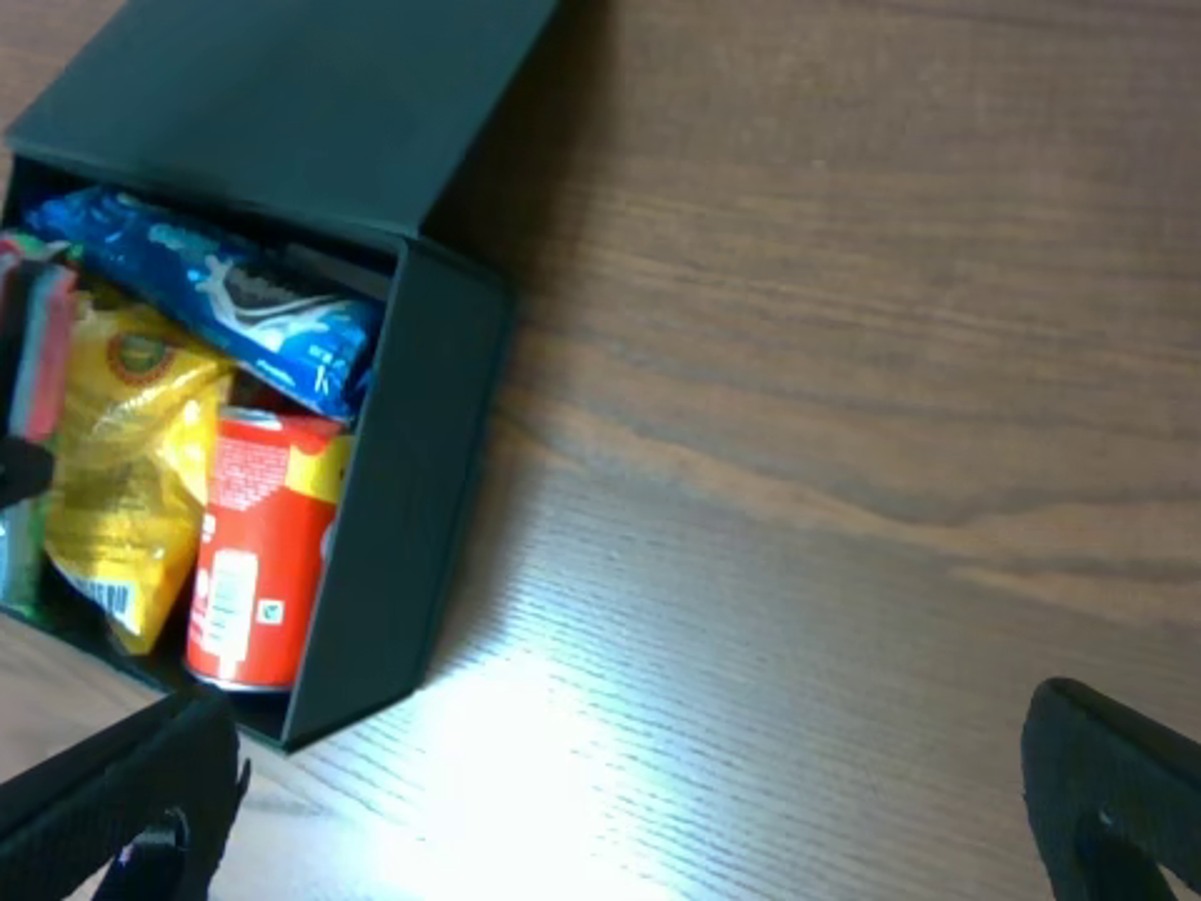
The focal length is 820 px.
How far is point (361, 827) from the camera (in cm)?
35.6
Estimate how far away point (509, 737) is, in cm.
33.4
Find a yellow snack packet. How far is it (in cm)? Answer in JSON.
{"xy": [151, 379], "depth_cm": 30.2}
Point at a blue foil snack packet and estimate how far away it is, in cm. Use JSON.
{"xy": [293, 324], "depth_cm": 27.5}
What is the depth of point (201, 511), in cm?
32.9
